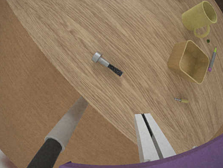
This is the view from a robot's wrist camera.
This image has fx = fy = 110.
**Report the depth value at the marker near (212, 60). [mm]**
268 mm.

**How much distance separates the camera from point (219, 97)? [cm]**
31.0 cm.

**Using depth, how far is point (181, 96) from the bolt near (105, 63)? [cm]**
27.4 cm.

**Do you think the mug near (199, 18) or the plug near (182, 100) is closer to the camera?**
The mug.

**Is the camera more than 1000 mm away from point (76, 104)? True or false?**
False.

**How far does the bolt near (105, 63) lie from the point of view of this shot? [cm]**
26.5 cm.

